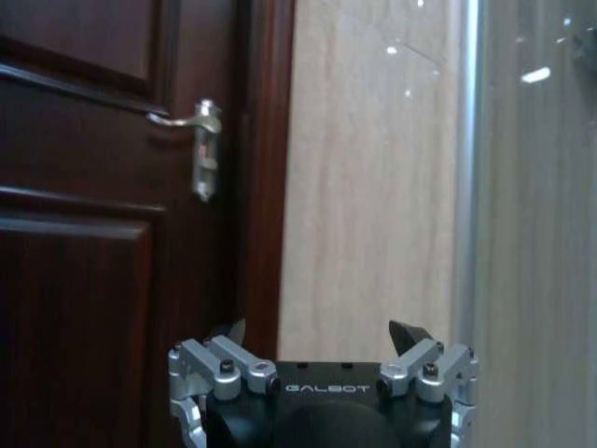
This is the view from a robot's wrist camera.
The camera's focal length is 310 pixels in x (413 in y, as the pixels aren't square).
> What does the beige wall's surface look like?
It is smooth and shiny with faint vertical streaks.
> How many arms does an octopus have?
An octopus has eight arms.
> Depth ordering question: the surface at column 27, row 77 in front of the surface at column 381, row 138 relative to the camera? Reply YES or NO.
YES
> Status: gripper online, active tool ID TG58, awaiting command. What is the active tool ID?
TG58
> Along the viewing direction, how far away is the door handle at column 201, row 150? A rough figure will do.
58 cm
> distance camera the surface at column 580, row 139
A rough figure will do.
120 cm
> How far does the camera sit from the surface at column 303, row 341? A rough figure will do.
58 cm
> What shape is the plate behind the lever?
A tall, narrow rectangle
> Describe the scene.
A dark reddish-brown door with a silver lever stands on the left, beside a glossy beige wall with a vertical metallic strip. A black and silver robot gripper is visible at the bottom of the view.
